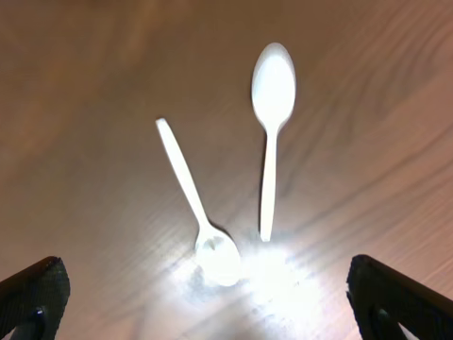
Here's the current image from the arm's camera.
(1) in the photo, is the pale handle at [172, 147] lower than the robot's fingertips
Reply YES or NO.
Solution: NO
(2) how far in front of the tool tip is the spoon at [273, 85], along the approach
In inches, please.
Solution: 7.6 in
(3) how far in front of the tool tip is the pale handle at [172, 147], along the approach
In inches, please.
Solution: 7.1 in
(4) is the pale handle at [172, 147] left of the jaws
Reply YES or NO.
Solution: YES
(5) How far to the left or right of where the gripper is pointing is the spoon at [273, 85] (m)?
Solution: Right 0.059 m
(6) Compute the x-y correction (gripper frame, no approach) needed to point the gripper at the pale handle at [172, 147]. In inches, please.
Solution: Left 1.1 in; down 0.9 in
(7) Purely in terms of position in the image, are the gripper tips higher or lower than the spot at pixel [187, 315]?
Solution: Higher
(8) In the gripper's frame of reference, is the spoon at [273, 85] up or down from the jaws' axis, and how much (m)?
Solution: Up 0.028 m
